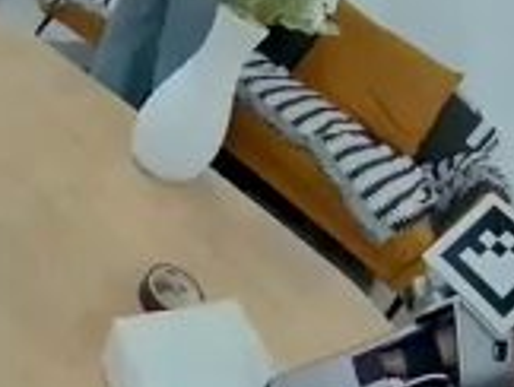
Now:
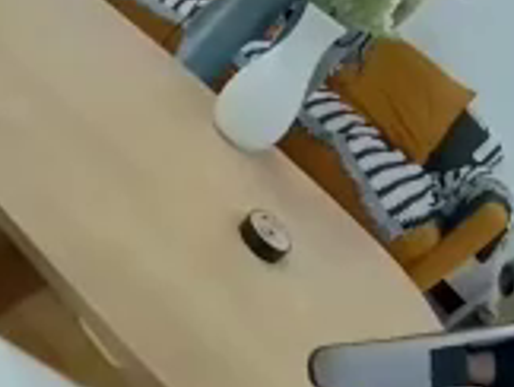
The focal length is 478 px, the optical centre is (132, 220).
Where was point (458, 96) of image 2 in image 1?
[444, 80]
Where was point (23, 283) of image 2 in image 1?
out of view
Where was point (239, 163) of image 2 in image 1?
[157, 201]
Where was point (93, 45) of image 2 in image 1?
out of view
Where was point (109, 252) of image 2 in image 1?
out of view
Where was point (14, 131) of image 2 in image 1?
out of view
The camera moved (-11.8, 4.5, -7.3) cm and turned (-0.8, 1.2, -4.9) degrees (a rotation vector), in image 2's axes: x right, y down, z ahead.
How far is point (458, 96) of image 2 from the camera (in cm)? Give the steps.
Same point in image 1: (444, 80)
Lens distortion: too large to triangulate
Depth ~ 157.0 cm
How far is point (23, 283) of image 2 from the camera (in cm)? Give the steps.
Same point in image 1: out of view, so can't triangulate
Depth ~ 41.9 cm
